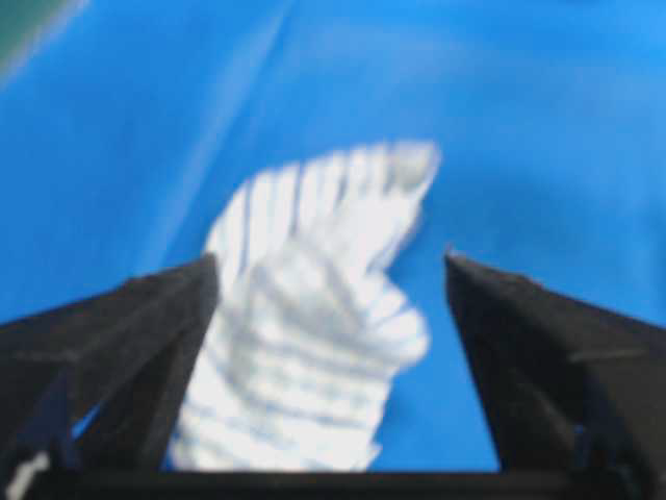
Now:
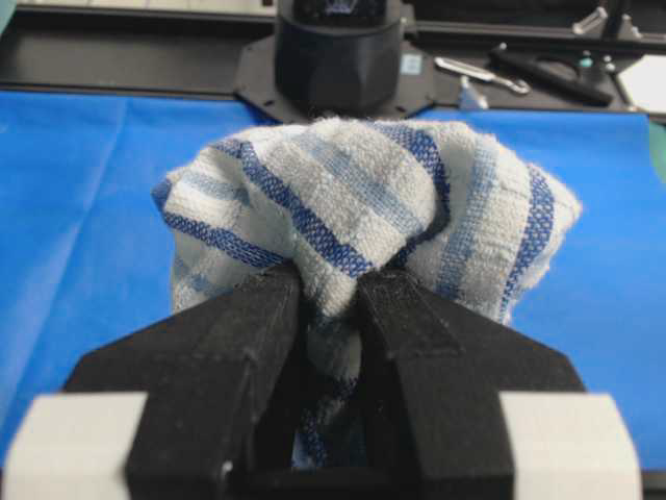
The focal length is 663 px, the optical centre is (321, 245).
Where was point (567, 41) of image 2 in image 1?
out of view
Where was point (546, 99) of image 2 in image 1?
out of view
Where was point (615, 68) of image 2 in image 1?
out of view
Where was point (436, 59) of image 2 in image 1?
out of view
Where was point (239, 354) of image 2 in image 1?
on the gripper
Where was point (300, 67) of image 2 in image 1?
out of view
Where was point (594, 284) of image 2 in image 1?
out of view
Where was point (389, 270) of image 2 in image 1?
moved
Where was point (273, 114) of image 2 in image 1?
out of view
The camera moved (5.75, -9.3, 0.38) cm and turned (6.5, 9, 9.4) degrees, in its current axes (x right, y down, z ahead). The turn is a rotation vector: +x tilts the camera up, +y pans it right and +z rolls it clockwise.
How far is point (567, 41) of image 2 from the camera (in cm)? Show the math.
In image 1: out of view, so can't triangulate
Estimated depth: about 78.5 cm
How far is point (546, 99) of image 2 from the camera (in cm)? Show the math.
In image 1: out of view, so can't triangulate
Estimated depth: about 71.2 cm
